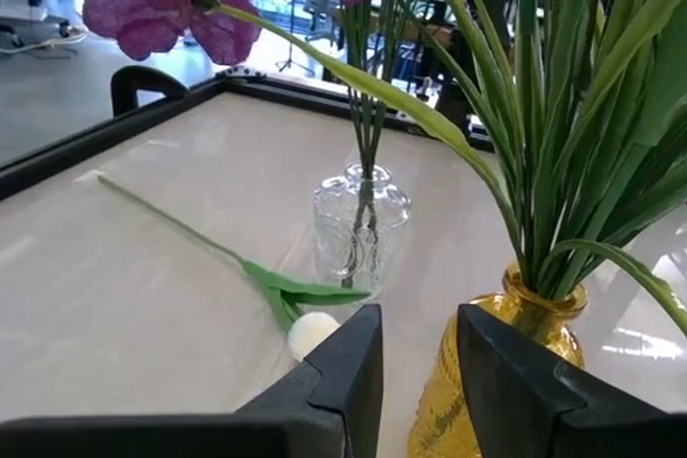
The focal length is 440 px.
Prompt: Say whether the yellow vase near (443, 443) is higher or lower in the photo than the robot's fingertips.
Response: lower

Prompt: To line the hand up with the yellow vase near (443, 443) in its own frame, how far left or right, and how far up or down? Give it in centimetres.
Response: right: 2.1 cm, then down: 10.8 cm

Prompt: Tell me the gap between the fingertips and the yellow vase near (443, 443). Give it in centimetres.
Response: 13.3 cm

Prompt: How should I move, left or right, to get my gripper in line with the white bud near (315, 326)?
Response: left

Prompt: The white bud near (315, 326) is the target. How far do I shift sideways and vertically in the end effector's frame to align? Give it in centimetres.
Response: left: 4.9 cm, then down: 7.9 cm

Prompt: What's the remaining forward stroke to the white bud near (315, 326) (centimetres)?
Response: 13.8 cm

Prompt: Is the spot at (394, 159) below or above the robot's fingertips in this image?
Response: above

